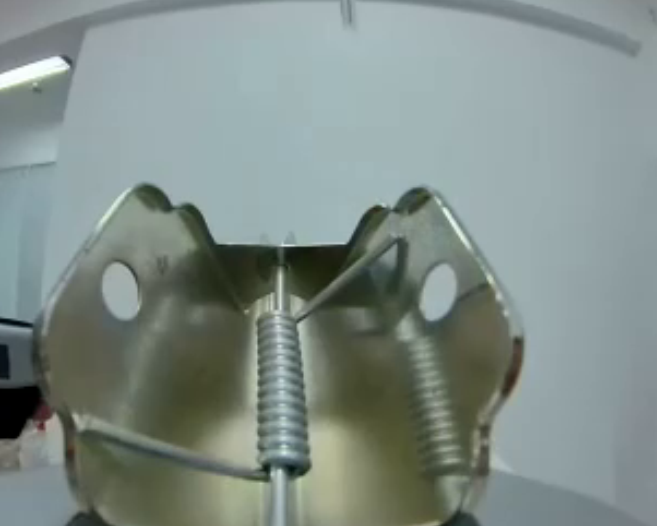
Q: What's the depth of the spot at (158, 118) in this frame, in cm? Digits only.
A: 95.6
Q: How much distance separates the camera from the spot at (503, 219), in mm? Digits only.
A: 962
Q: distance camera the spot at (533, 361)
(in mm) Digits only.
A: 933
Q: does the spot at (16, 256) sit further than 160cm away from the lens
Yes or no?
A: yes
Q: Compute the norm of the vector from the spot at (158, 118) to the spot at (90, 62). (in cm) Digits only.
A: 46.3
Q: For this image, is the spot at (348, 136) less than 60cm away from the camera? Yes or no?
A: no
